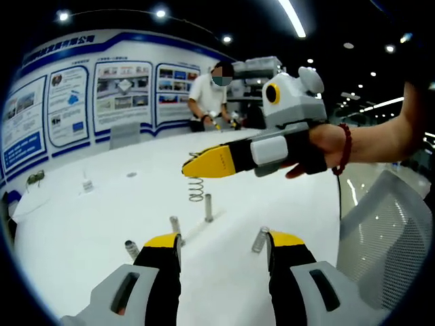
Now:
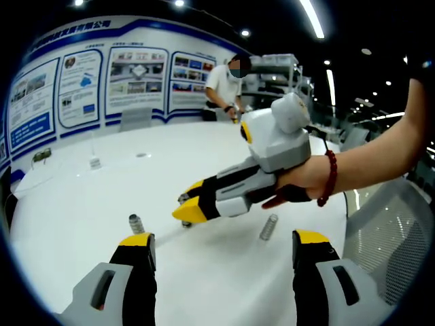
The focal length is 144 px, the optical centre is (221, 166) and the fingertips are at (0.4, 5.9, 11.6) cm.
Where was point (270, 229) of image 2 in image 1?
[261, 240]
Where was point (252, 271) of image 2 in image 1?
[246, 282]
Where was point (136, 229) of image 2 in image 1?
[133, 254]
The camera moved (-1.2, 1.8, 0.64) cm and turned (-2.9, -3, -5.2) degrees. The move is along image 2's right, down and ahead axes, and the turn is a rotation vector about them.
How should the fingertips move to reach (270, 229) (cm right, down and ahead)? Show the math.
Match in image 1: (261, 240)
Lens distortion: too large to triangulate
Depth ≈ 20.2 cm
Right of the camera ≈ 7.8 cm
Down from the camera ≈ 9.8 cm
Offset = (right, down, depth) − fingertips = (7.8, 9.8, 20.2) − (0.4, 5.9, 11.6) = (7.4, 3.9, 8.6) cm
Is that point where the fingertips would close? no
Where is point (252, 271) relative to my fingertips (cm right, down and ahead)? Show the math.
Match in image 1: (246, 282)
Lens distortion: too large to triangulate
Depth ≈ 14.3 cm
Right of the camera ≈ 3.9 cm
Down from the camera ≈ 13.2 cm
Offset = (right, down, depth) − fingertips = (3.9, 13.2, 14.3) − (0.4, 5.9, 11.6) = (3.5, 7.3, 2.7) cm
Is that point where the fingertips would close? no
